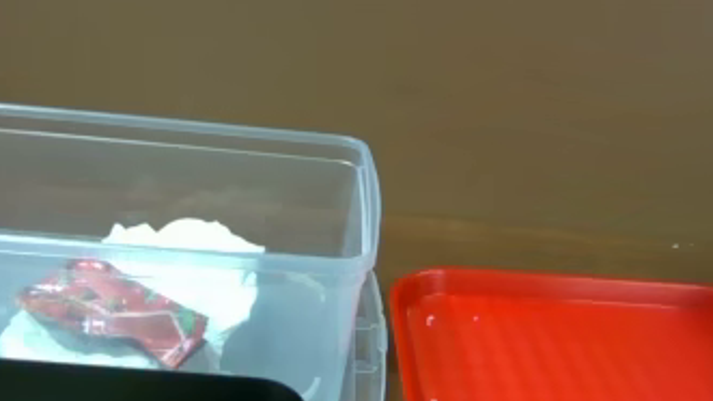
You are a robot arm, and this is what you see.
real length of the red wrapper at [87, 300]?
1: 74 millimetres
2: 118 millimetres
3: 46 millimetres
4: 29 millimetres
Answer:
1
What is the distance between the camera and the red wrapper at [87, 300]?
1: 319 millimetres
2: 1164 millimetres
3: 609 millimetres
4: 2223 millimetres
Answer:
1
